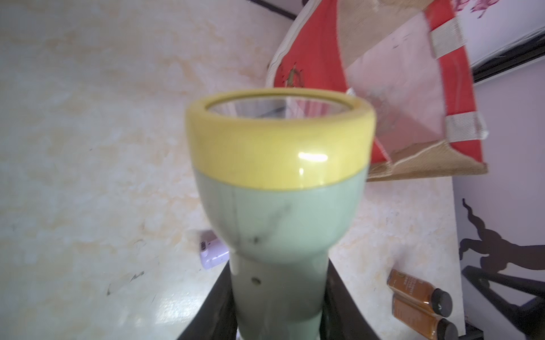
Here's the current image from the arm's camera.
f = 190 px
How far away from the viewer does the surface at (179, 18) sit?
0.351 m
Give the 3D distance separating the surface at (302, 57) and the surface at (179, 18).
0.266 m
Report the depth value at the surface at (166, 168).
0.312 m
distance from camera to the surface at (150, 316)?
0.280 m
